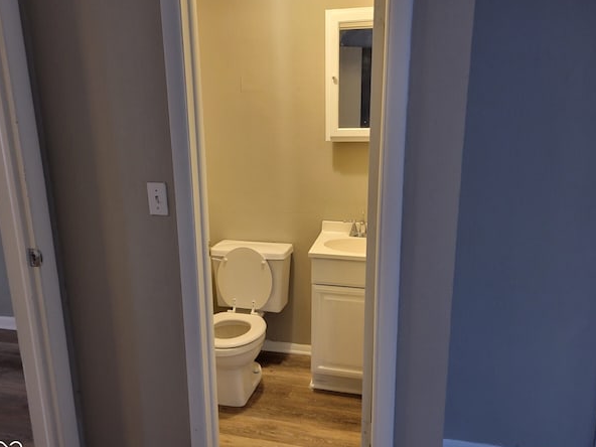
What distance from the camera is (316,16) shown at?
232 centimetres

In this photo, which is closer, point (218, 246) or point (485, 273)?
point (485, 273)

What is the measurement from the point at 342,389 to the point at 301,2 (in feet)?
6.69

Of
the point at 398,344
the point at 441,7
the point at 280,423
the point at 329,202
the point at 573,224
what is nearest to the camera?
the point at 441,7

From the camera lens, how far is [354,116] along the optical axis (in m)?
2.33

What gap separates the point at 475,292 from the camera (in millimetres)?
1648

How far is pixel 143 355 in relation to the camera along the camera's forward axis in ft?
4.83

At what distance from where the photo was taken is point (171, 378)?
146 cm

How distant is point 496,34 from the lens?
146 centimetres

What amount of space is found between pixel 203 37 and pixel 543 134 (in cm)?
183

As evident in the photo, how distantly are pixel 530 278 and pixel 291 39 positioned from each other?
1668 mm

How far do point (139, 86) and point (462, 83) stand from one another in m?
0.89

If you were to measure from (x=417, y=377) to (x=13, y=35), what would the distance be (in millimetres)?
1520

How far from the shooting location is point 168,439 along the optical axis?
151 centimetres

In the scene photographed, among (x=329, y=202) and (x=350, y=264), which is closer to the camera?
(x=350, y=264)

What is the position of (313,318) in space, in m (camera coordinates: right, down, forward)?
(0.08, 0.48, 2.22)

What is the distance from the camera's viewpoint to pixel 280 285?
246 cm

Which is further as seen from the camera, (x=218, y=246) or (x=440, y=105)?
(x=218, y=246)

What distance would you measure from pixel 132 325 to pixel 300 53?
1.65 meters

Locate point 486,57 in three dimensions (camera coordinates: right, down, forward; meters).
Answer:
(0.64, -0.56, 1.49)

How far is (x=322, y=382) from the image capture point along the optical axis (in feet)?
7.61

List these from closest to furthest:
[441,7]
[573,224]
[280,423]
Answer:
[441,7]
[573,224]
[280,423]

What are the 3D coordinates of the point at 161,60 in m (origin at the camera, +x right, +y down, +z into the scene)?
(-0.38, -0.46, 1.24)
